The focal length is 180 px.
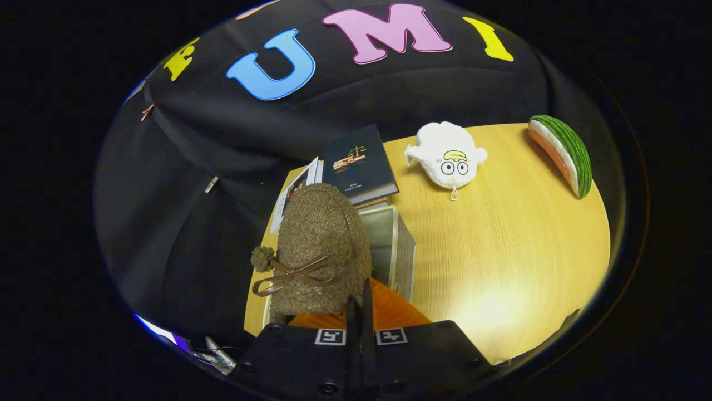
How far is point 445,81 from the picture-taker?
0.443 metres

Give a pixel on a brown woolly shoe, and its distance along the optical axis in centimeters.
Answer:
[320,245], 12.4 centimeters

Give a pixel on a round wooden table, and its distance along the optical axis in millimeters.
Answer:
(500,250), 275 millimeters

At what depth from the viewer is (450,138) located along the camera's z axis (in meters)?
0.358

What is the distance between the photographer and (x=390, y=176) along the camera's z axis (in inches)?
13.98

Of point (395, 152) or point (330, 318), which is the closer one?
point (330, 318)

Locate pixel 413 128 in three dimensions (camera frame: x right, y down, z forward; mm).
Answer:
(207, -361, 647)

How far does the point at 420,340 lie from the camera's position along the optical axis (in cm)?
5.5

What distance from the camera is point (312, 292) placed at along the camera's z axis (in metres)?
0.101

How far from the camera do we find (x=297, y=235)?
0.131 meters

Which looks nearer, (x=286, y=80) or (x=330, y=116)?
(x=286, y=80)

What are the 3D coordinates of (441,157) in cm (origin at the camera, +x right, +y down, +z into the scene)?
(17.4, -12.6, 35.9)

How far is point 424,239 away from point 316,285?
12.60 inches

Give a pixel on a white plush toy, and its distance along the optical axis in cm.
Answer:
[448,156], 35.0 cm

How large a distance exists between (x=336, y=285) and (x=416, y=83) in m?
0.698

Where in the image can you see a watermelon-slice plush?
(564, 153)

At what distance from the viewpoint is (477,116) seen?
1.795 feet

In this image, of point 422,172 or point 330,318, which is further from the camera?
point 422,172

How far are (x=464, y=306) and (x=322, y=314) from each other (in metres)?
0.299

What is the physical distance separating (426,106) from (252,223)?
3.670ft

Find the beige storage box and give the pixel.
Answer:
[401, 253]

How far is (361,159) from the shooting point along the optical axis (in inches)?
16.80
